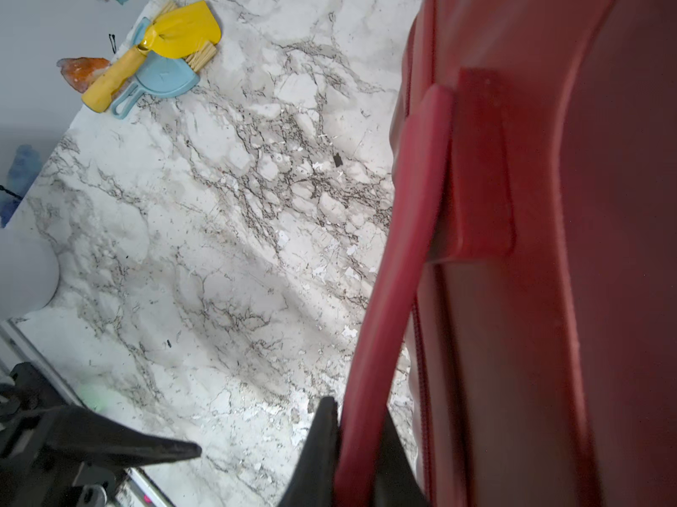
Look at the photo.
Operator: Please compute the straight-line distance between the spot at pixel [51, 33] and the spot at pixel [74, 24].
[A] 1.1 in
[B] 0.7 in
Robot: A
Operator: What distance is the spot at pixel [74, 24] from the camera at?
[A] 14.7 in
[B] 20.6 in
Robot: A
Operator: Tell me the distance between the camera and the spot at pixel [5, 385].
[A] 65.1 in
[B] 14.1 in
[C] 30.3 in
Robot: B
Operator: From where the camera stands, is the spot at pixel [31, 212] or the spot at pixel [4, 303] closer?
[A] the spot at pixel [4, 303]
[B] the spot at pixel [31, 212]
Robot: A
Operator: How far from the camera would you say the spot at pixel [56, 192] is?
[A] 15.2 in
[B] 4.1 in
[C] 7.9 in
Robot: A
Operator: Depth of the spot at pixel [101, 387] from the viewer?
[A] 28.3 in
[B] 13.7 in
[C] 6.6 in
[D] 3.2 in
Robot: B
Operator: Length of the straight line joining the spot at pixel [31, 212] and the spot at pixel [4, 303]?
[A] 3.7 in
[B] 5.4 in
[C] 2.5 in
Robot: B
